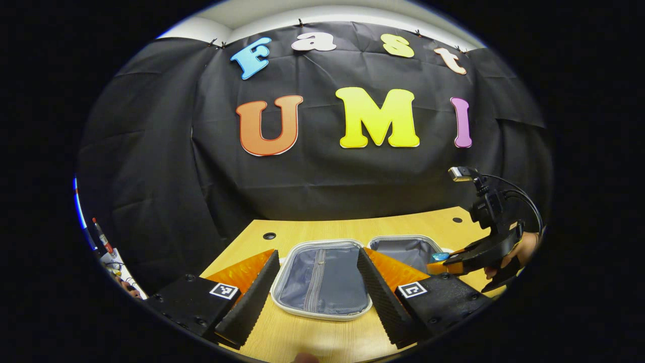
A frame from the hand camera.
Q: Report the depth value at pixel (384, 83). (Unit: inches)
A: 20.3 inches, roughly.
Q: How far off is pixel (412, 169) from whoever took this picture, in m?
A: It's 0.598 metres away.
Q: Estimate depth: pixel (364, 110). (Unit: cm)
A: 55.7 centimetres from the camera.
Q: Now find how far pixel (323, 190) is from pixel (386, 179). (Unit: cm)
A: Close to 26.7 centimetres.
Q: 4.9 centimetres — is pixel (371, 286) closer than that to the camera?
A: No
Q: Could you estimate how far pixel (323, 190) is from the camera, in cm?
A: Depth: 65.0 centimetres.
